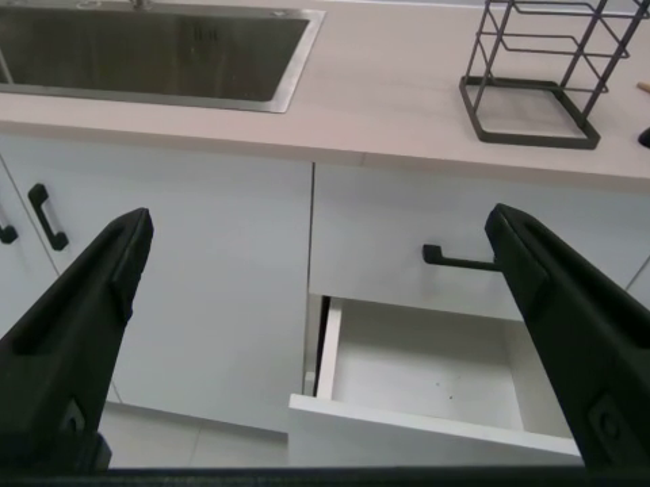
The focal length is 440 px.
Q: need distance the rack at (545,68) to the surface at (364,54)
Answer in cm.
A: Around 25.7cm
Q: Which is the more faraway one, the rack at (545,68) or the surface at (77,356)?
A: The rack at (545,68)
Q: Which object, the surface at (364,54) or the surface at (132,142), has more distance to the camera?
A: The surface at (364,54)
